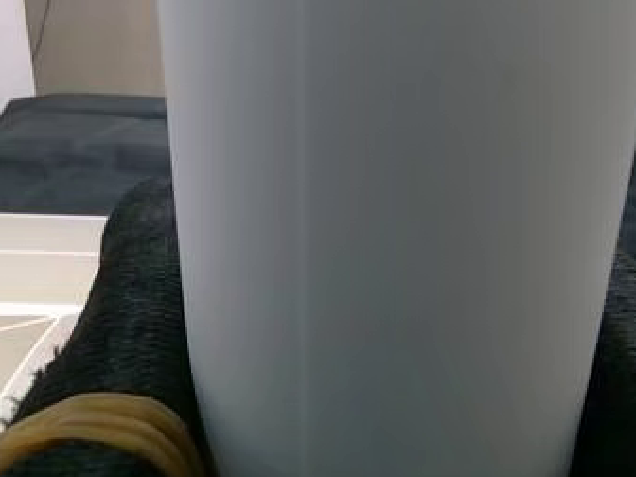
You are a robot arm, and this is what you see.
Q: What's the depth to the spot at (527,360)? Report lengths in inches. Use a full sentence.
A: The distance from the camera to the spot at (527,360) is 2.3 in.
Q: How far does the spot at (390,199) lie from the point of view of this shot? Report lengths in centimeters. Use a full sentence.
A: Looking through the camera, the spot at (390,199) is about 5.4 cm away.
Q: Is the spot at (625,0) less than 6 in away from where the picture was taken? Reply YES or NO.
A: YES
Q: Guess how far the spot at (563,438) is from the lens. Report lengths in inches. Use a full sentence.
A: The depth of the spot at (563,438) is 2.5 in.
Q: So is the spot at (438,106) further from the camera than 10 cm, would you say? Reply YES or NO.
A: NO
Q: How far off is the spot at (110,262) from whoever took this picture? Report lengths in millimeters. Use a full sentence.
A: The spot at (110,262) appears at a camera distance of 76 mm.
